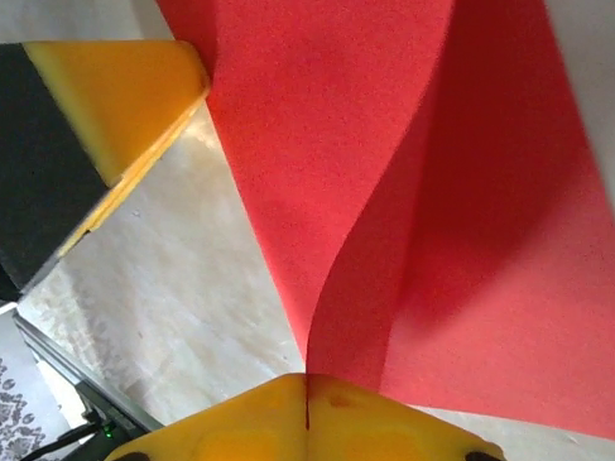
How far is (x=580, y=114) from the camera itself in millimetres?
81

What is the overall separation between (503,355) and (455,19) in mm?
73

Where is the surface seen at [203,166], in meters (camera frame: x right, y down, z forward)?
(-0.035, -0.022, 0.167)

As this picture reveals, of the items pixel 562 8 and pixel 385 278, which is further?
pixel 385 278

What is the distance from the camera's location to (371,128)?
0.109m

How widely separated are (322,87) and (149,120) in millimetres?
43

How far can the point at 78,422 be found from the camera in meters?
0.614

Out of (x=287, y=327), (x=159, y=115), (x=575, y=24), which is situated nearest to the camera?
(x=575, y=24)

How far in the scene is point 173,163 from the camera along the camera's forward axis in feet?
0.588

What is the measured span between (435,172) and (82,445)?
42.4 centimetres

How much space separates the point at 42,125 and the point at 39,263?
0.032m

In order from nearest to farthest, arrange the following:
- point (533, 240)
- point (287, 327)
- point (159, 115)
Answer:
point (533, 240) → point (159, 115) → point (287, 327)

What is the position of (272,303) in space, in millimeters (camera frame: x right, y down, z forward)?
(-13, 26, 177)

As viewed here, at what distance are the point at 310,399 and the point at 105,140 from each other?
74mm

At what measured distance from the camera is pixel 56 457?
40.6 cm

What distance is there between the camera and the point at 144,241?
0.232m

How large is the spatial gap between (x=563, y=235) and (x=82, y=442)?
44.9 centimetres

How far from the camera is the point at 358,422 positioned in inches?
2.86

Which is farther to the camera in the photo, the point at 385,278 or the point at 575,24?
the point at 385,278

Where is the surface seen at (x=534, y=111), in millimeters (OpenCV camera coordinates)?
(39, -21, 85)

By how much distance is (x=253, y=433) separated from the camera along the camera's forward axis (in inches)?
2.80

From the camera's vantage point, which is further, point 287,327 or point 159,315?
point 159,315

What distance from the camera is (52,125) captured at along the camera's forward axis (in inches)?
4.27
